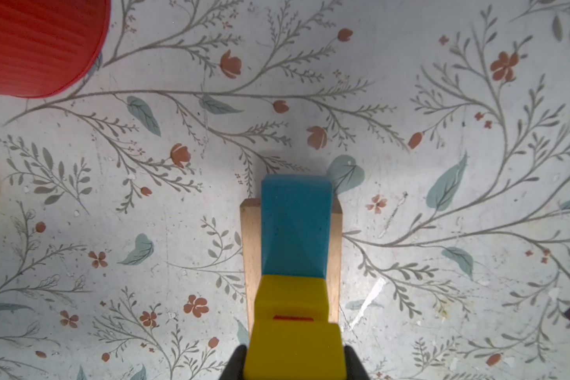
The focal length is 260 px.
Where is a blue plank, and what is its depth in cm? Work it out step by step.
Location: (290, 231)
Opposite edges: (261, 223), (329, 227)
Span in pixels = √((329 − 261)² + (227 − 223)²) = 68 px
True span ≈ 2.9 cm
Depth = focal length × true span / span in pixels = 260 × 2.9 / 68 = 11.1 cm
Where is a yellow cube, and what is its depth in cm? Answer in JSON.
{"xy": [295, 365], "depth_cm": 7.6}
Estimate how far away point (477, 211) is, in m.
0.15
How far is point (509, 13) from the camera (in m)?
0.12
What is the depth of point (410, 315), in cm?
17.3
